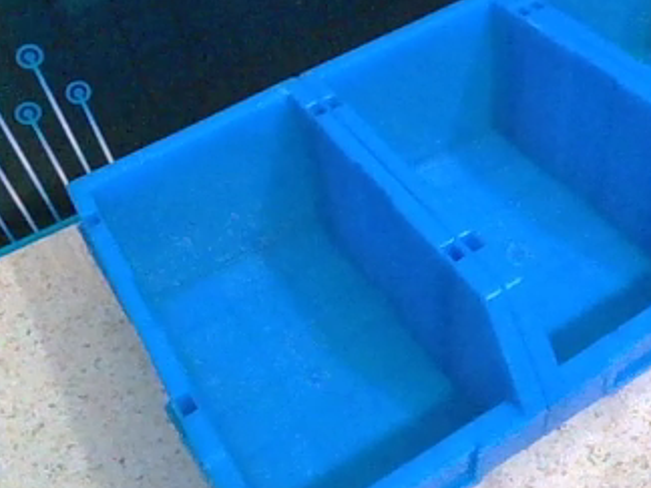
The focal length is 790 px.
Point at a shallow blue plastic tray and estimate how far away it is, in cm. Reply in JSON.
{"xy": [390, 266], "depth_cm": 45.0}
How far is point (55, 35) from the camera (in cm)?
51.9
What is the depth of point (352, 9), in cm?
62.0
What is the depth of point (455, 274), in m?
0.370
